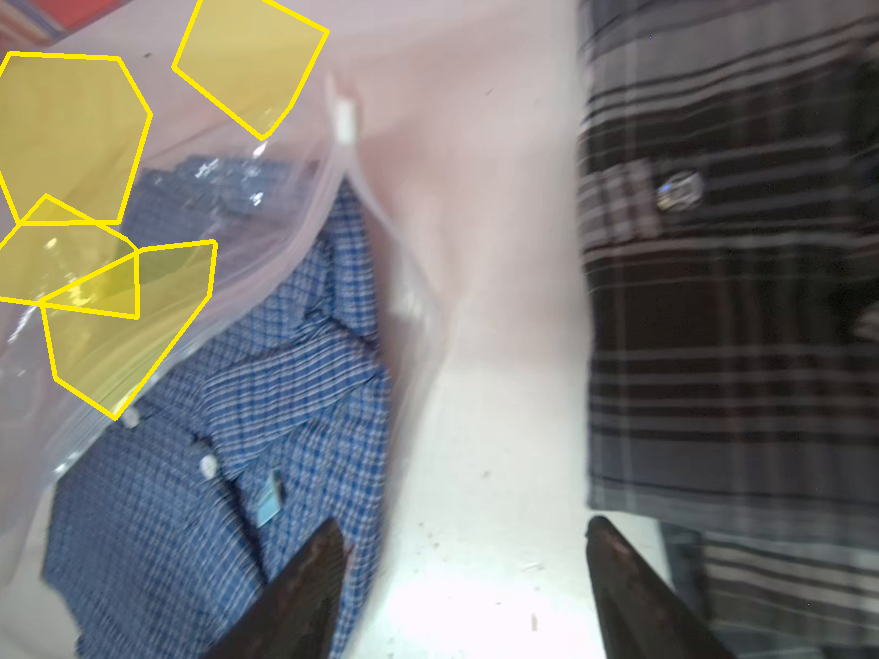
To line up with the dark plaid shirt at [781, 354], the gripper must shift right.
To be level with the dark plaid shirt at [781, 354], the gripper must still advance 4.8 centimeters.
